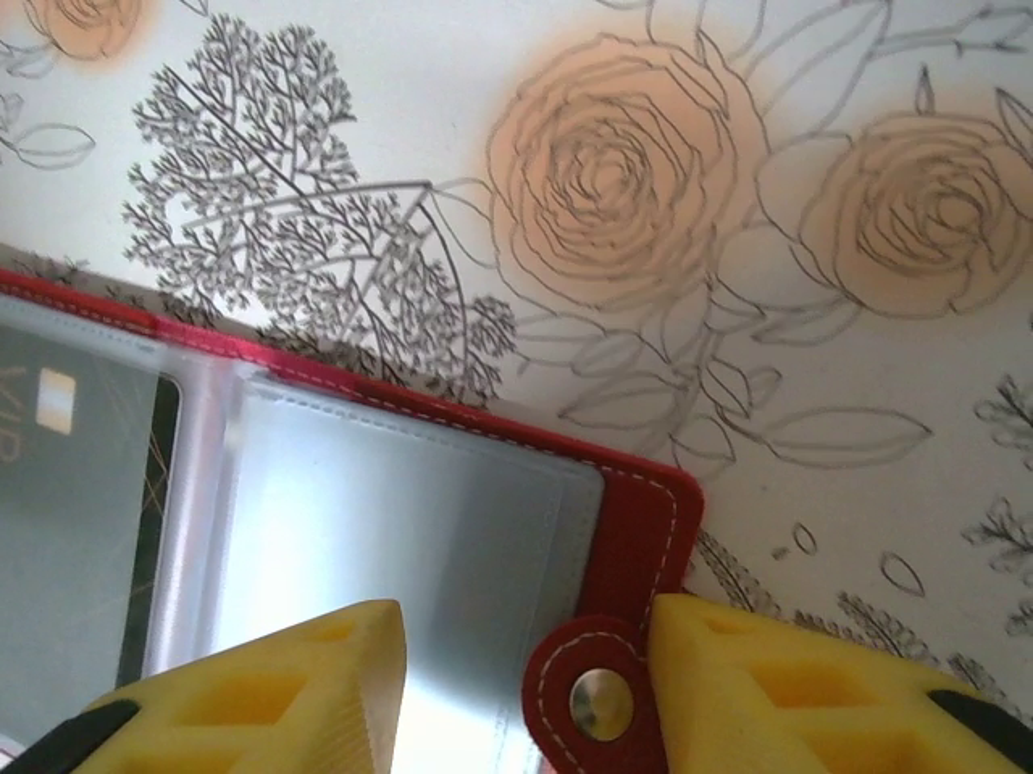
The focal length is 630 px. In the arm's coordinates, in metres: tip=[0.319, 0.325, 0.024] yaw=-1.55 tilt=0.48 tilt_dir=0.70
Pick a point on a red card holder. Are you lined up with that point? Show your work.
Red card holder: at (651, 511)
Going straight down, the gripper lands at: (540, 610)
Error right in the image ≈ 0.017 m
Error up in the image ≈ 0.017 m
Image right, in the arm's axes = (cos(yaw), sin(yaw)) = (cos(-1.55), sin(-1.55)) = (0.021, -1.000)
Image up, in the arm's axes = (-sin(yaw), cos(yaw)) = (1.000, 0.021)
Move = error right × image right + error up × image up = 0.017 × (0.021, -1.000) + 0.017 × (1.000, 0.021) = (0.017, -0.017) m
Goal = tip + move = (0.319, 0.325) + (0.017, -0.017) = (0.336, 0.308) m
Length of the move = √(0.017² + (-0.017)²) = 0.024 m
Lined up (within 0.02 m)? 0.024 ≥ 0.02, so no
